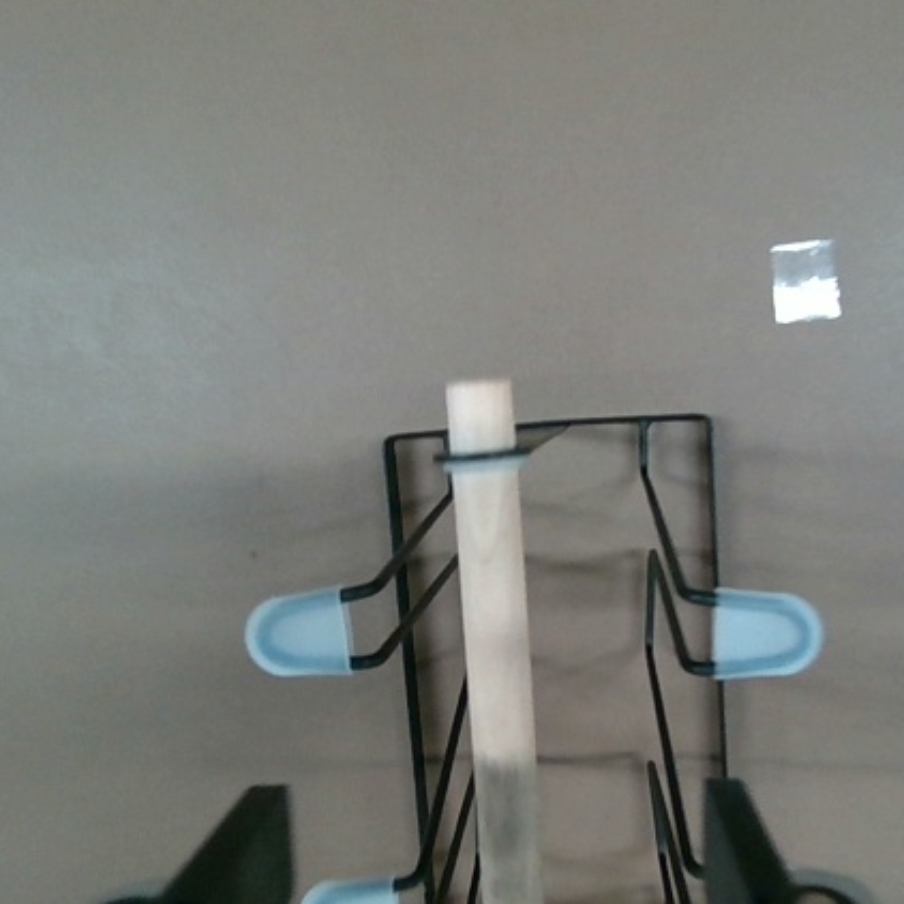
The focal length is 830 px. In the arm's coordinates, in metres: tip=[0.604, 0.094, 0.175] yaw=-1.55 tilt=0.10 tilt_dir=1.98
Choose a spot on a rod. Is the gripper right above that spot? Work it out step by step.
Rod: pixel (495, 680)
Going straight down, the gripper lands at: (505, 787)
Error right in the picture ≈ -0.002 m
Error up in the picture ≈ 0.023 m
Picture right, in the arm's axes = (cos(yaw), sin(yaw)) = (cos(-1.55), sin(-1.55)) = (0.021, -1.000)
Picture up, in the arm's axes = (-sin(yaw), cos(yaw)) = (1.000, 0.021)
Move = error right * picture right + error up * picture up = -0.002 * (0.021, -1.000) + 0.023 * (1.000, 0.021) = (0.023, 0.002) m
Goal = tip + move = (0.604, 0.094) + (0.023, 0.002) = (0.627, 0.096) m
Length of the move = sqrt(0.023^2 + 0.002^2) = 0.023 m
Lined up (within 0.02 m)? 0.023 >= 0.02, so no
